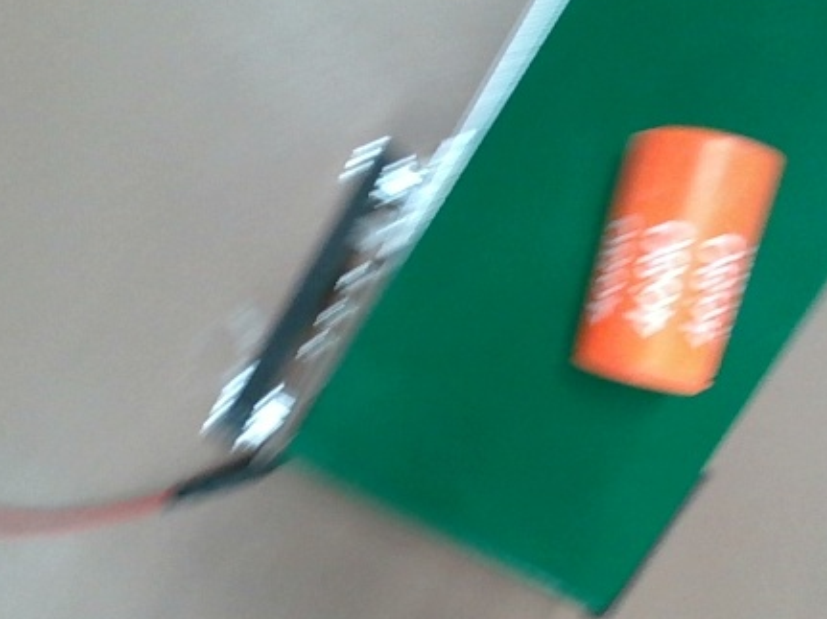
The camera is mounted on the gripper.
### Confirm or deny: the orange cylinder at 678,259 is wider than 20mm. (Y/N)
Y

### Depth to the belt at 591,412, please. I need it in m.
Roughly 0.283m

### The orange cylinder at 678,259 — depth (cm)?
Roughly 24.9cm

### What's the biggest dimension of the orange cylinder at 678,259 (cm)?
Roughly 8.8cm

